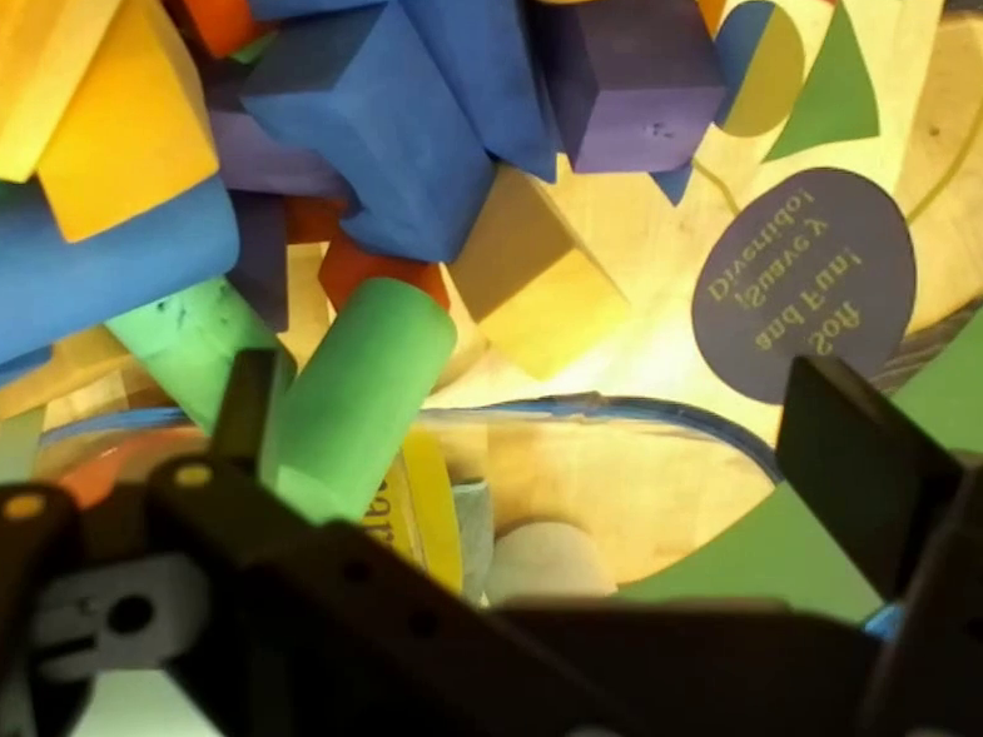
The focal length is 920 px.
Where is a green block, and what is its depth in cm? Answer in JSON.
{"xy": [371, 388], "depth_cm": 27.0}
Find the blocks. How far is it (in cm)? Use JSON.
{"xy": [371, 124], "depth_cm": 24.8}
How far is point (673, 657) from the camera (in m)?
0.088
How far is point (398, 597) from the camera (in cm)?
8.6
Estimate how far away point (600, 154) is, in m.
0.272
